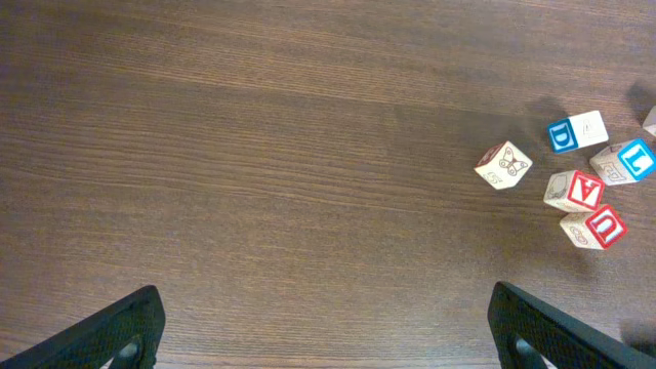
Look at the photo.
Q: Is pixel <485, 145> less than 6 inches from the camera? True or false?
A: False
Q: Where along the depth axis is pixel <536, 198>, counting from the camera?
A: 12.8 inches
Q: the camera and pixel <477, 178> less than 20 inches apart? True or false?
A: True
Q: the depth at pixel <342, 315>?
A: 11.9 inches
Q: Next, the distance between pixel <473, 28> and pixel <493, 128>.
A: 4.3 inches
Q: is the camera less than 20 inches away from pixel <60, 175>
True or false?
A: True
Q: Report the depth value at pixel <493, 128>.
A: 13.0 inches
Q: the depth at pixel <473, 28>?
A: 13.5 inches
